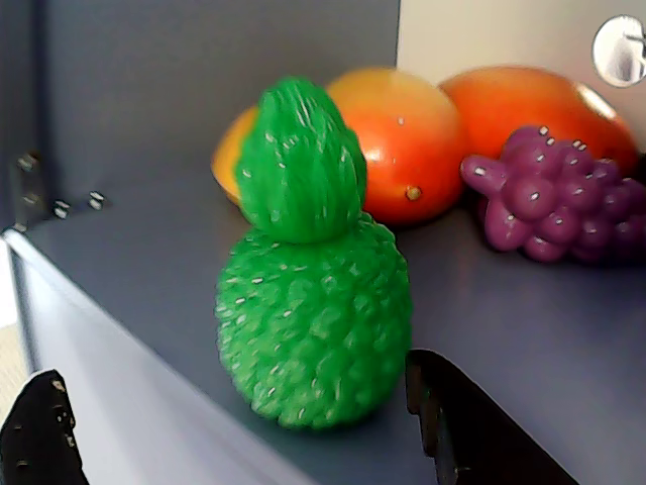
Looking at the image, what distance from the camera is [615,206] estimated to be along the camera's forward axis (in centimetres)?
24.2

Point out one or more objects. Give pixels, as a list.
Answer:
- pineapple [314, 304]
